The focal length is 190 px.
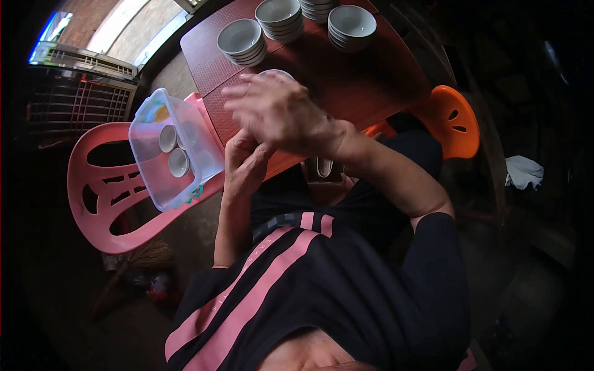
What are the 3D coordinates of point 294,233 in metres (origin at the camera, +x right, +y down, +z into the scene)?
(0.002, 0.090, 0.323)

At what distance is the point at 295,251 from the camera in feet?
0.917

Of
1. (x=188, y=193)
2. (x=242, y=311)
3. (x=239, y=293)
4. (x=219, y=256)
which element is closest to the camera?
(x=242, y=311)

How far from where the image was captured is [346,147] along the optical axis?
0.684ft

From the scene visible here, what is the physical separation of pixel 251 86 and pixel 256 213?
37.4cm

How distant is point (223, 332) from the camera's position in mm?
156

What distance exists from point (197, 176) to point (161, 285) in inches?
47.41

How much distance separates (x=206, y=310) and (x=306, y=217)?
11.38 inches

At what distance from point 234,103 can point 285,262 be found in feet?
0.740

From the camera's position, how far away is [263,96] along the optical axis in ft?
0.656

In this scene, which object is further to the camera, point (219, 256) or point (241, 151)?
point (219, 256)

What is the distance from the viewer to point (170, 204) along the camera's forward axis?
0.446 metres

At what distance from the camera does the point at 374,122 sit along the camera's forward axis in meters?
0.408

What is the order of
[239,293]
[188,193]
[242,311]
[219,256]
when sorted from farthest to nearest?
[188,193] > [219,256] > [239,293] > [242,311]

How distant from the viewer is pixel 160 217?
1.626ft

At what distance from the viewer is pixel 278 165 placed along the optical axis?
45.8 cm

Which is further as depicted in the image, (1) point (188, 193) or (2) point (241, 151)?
(1) point (188, 193)

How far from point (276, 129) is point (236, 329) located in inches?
9.03

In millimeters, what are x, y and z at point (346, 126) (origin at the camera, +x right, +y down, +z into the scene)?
(64, -66, 217)

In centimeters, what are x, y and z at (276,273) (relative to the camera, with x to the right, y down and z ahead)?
(-2.3, 12.5, 23.8)

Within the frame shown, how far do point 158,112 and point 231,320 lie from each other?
0.615 meters

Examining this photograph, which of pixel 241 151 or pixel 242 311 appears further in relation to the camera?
pixel 241 151

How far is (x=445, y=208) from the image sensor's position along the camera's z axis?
0.721ft
